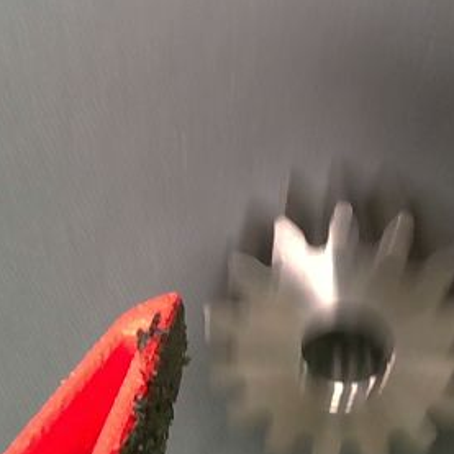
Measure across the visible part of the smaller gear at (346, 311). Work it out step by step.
Real span ~ 5.0 cm
Opposite edges: (340, 203), (356, 452)
Span in pixels = sqrt((356 - 340)**2 + (452 - 203)**2) = 250 px
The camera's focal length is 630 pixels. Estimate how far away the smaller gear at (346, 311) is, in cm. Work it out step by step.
Depth = focal length * real span / span in pixels = 630 * 5.0 / 250 = 12.6 cm
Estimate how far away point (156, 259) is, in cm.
13.0
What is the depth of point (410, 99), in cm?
12.1
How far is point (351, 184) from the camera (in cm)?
12.4
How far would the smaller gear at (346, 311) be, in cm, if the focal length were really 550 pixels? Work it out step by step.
Depth = focal length * real span / span in pixels = 550 * 5.0 / 250 = 11.0 cm
